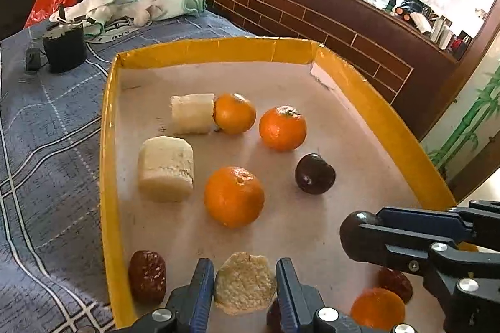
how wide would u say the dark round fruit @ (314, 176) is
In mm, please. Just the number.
29
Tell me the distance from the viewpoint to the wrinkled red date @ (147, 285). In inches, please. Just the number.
4.8
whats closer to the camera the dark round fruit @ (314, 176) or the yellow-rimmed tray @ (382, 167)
dark round fruit
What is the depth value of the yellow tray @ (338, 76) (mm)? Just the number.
246
